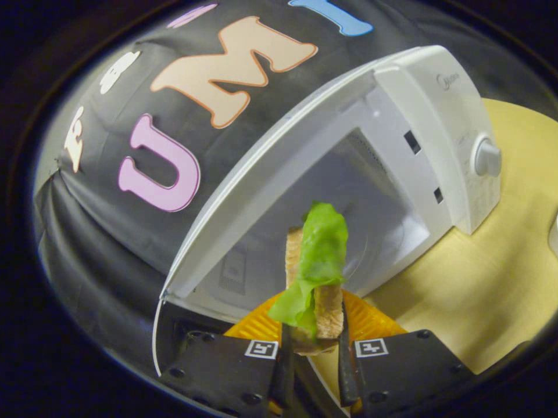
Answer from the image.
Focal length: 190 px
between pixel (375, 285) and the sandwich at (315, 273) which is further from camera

pixel (375, 285)

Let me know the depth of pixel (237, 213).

124mm

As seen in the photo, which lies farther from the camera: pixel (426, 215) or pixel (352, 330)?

pixel (426, 215)

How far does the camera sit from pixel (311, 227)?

112mm

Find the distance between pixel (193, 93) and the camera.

366mm

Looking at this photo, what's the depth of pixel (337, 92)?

88mm

